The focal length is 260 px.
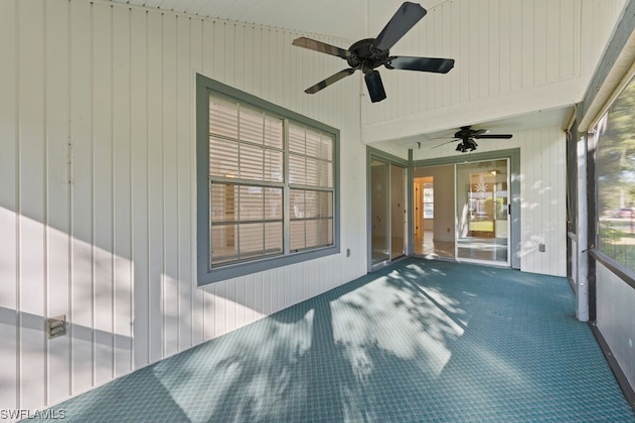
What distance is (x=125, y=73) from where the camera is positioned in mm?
2030

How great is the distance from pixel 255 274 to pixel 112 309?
1265mm

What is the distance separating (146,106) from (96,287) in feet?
4.70

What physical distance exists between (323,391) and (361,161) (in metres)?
3.67

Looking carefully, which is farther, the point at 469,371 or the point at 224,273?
the point at 224,273

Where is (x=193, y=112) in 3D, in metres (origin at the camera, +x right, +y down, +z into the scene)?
(-1.13, -0.91, 2.41)

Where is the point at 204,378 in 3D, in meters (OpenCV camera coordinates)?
(-0.84, 1.24, 1.97)

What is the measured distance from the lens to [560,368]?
202cm

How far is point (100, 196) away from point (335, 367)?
2169 mm

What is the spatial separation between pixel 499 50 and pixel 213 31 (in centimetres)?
351

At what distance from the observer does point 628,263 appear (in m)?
1.89

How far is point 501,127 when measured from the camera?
14.8 feet

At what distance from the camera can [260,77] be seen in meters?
2.98

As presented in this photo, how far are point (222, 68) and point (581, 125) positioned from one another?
12.1 feet

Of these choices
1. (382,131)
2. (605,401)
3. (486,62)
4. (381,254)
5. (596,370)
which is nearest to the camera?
(605,401)

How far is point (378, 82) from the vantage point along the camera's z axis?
95.8 inches

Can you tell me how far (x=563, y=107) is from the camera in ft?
10.0

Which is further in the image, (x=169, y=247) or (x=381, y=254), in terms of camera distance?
(x=381, y=254)

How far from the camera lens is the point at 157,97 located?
220cm

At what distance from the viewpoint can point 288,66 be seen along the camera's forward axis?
332 cm

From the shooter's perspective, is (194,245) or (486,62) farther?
(486,62)

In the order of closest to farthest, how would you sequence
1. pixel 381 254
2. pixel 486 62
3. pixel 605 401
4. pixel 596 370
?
pixel 605 401 < pixel 596 370 < pixel 486 62 < pixel 381 254

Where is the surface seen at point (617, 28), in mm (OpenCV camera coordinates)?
(2100, -1279, 1846)
